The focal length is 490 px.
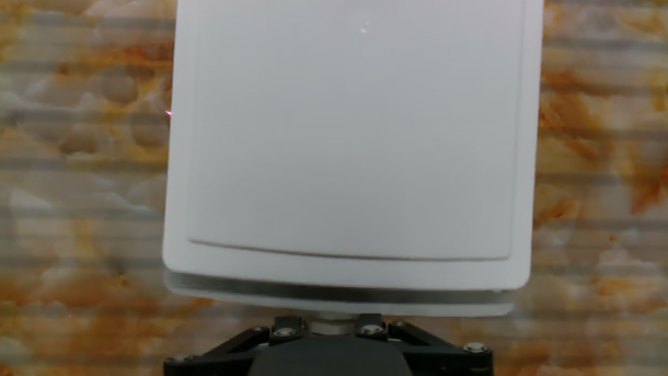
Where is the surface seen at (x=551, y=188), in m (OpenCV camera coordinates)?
(0.192, 0.000, 0.439)

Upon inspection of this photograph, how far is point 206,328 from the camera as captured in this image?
1.353ft

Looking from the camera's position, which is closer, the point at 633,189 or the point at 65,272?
the point at 65,272

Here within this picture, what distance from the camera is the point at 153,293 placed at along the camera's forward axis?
0.411 meters

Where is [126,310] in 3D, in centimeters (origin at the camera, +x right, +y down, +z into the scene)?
(-17.2, 10.1, 40.9)

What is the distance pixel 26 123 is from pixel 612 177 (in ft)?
1.654

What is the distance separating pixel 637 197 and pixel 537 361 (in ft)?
0.561

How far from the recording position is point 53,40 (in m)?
0.412

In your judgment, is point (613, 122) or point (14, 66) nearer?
point (14, 66)

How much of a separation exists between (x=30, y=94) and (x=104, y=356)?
0.735 ft

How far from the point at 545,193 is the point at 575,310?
0.106m

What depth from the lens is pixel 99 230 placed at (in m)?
0.410

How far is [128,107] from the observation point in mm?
415

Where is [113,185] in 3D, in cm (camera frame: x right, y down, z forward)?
(-18.3, -0.2, 41.2)

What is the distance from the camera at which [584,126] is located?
17.47 inches

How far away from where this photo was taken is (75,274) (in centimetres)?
40.7

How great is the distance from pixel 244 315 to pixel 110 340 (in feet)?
0.365

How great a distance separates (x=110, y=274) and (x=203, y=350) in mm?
99

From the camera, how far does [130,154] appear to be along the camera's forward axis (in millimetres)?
414

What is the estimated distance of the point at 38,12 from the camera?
0.412 metres
